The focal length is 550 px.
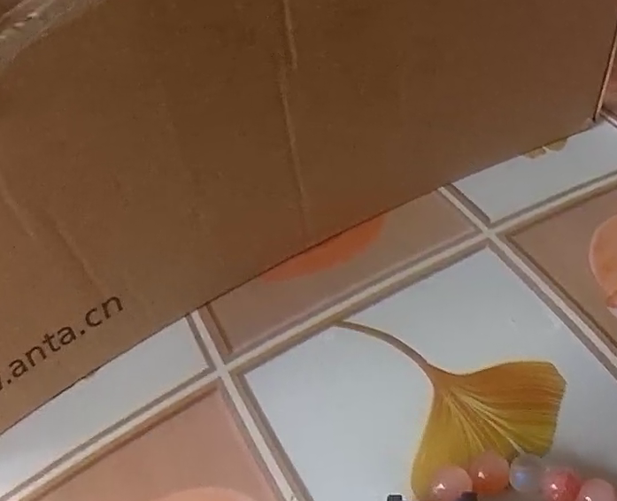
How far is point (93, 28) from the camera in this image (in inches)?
4.07

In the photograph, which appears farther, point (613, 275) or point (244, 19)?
point (613, 275)

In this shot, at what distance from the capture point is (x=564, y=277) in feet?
0.52

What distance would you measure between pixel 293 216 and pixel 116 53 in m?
0.08

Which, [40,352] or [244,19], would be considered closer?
[244,19]

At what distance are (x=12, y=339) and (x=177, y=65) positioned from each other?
86 millimetres

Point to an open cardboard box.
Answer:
(210, 141)

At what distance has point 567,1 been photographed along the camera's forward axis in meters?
0.16

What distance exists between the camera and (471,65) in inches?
6.33

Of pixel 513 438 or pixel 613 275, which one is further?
pixel 613 275

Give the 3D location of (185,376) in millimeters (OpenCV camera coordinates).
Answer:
(-37, 36, 156)

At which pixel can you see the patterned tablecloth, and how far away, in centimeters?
(332, 371), 14.8 centimeters

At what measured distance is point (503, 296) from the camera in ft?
0.51

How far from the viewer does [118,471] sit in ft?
0.46

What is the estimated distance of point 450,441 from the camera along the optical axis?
127 mm

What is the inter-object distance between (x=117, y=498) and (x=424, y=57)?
151 millimetres

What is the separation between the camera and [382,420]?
0.14 metres

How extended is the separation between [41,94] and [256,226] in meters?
0.08

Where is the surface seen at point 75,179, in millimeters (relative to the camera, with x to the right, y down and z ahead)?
(-57, -20, 124)
